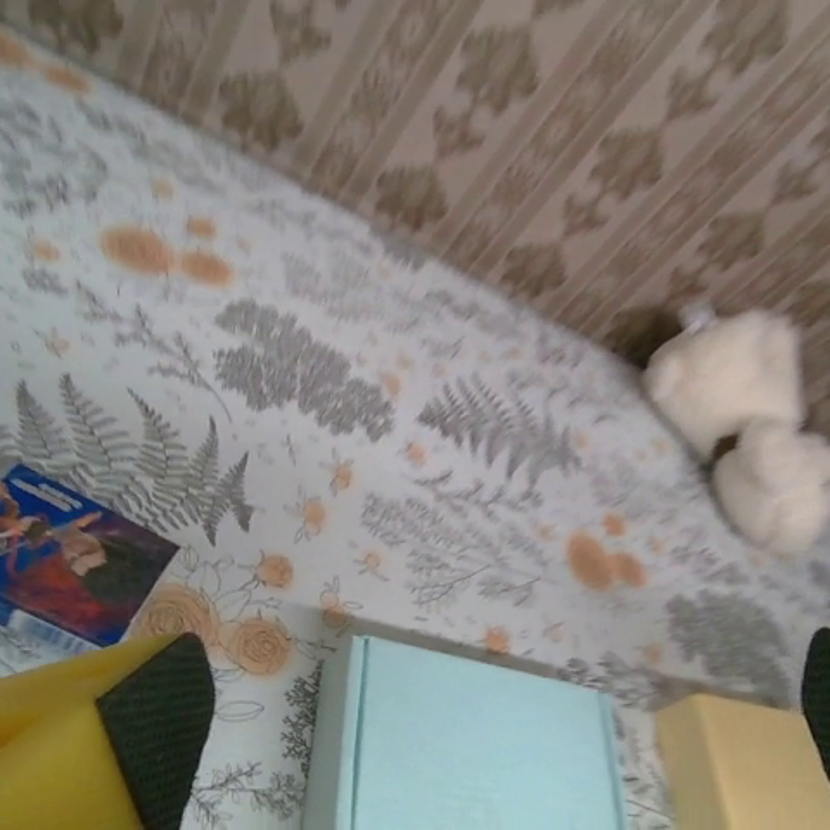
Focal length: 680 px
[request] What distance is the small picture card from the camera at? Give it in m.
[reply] 0.258
